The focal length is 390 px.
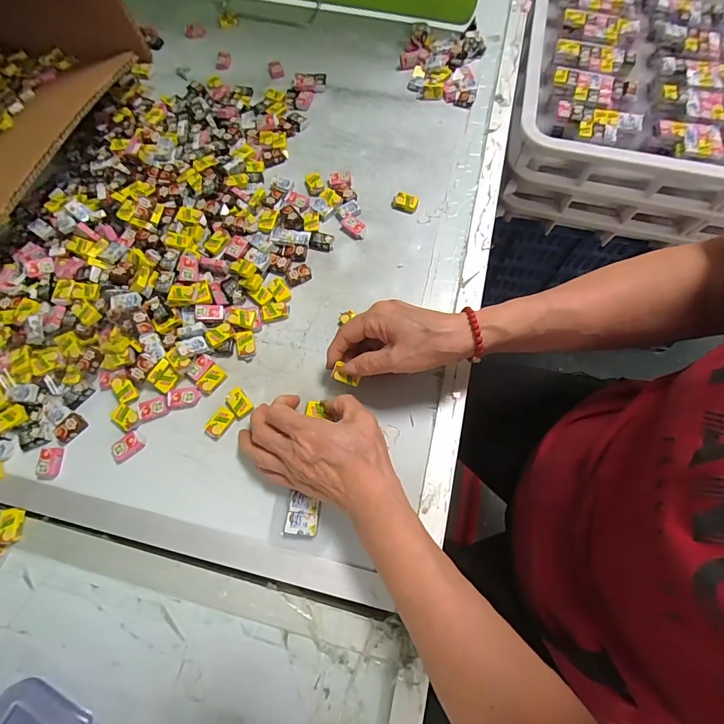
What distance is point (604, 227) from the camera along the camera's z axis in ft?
2.25

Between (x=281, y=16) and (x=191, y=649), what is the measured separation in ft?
2.72

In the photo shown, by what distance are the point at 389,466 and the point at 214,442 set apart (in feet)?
0.58

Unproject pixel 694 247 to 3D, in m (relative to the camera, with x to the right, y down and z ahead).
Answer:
(0.255, -0.088, 0.301)

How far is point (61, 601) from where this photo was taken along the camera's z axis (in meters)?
0.33

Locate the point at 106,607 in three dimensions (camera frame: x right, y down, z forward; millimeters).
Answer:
(-214, 205, 328)

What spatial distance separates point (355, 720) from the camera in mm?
297

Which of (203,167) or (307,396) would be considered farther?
(203,167)

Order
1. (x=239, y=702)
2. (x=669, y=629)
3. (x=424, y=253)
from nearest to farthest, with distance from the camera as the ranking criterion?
(x=669, y=629), (x=239, y=702), (x=424, y=253)

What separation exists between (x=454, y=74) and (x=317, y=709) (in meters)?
0.72

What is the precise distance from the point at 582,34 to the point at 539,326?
2.198 feet

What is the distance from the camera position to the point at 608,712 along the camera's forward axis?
306 mm

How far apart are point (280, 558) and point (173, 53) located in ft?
2.29

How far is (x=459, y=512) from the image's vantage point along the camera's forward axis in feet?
3.35

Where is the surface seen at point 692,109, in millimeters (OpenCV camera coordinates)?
(494, -377, 585)

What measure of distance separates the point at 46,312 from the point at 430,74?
1.823 ft

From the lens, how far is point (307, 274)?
42.3 cm

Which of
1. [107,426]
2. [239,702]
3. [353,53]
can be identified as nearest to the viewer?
[239,702]

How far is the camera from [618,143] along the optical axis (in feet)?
1.88

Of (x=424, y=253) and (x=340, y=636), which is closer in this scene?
(x=340, y=636)

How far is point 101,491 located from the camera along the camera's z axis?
358mm

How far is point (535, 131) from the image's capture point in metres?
0.56

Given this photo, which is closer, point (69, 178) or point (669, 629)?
point (669, 629)
